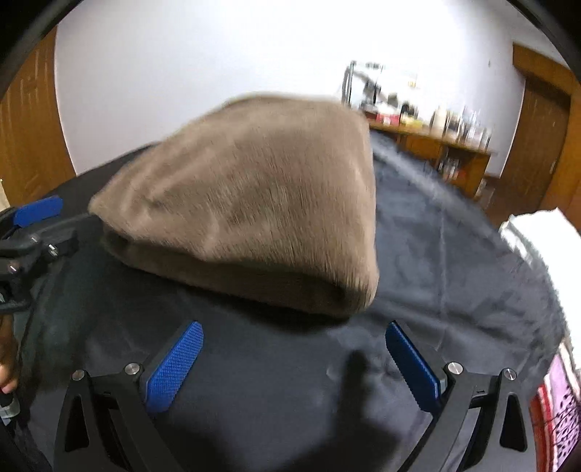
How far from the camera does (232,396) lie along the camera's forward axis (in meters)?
0.122

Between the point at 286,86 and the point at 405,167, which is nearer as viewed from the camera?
the point at 405,167

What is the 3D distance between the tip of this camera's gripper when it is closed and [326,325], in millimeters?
45

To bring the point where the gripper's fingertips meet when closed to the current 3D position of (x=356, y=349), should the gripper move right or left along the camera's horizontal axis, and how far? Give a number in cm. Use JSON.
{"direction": "right", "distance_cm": 4.5}

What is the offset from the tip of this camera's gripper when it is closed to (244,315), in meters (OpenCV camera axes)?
(-0.039, 0.013, 0.039)

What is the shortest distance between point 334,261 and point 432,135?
189.5 cm

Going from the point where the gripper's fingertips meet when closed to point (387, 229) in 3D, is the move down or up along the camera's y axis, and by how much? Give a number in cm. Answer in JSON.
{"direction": "up", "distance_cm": 6.2}

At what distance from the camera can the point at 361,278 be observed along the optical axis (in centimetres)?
11.8

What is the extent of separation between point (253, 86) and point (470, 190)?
2342 mm

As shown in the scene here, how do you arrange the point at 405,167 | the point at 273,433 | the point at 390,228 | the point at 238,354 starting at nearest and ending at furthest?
the point at 273,433 → the point at 238,354 → the point at 390,228 → the point at 405,167

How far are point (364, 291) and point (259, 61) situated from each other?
1.657m

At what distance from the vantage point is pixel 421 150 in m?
1.409

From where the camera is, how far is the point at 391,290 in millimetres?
183

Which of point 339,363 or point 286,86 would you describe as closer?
point 339,363

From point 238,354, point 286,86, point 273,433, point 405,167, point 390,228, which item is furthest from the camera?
point 286,86

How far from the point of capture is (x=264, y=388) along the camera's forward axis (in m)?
0.128

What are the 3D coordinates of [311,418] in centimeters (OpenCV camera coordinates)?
(1.1, 10.6, 11.3)

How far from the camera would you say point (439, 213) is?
0.259m

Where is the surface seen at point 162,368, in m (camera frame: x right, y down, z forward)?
(-0.050, 0.044, 0.066)

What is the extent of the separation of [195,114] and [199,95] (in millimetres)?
152

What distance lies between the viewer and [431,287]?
0.183 meters

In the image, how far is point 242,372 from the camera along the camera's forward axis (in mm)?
135

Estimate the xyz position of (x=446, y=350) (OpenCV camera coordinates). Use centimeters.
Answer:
(12.5, 8.0, 13.8)

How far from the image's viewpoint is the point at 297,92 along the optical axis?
132.1cm

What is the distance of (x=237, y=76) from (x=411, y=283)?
5.352 feet

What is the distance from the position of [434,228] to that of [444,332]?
0.462 ft

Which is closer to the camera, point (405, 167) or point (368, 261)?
point (368, 261)
